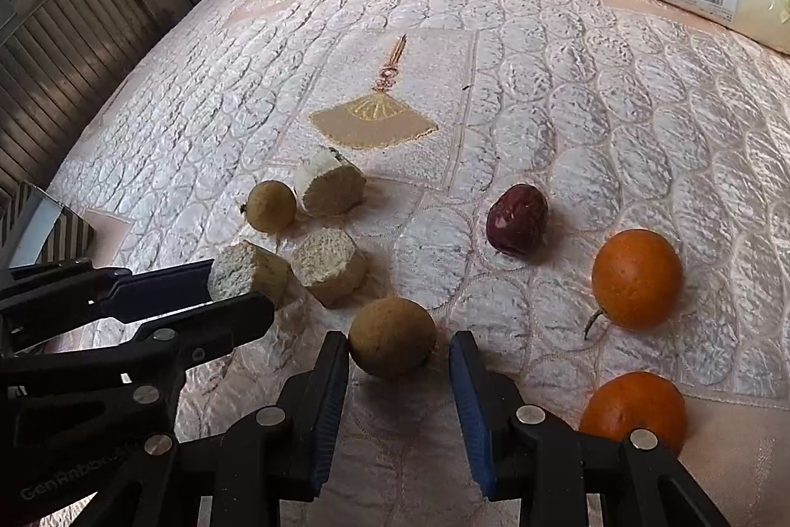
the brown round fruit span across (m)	0.027
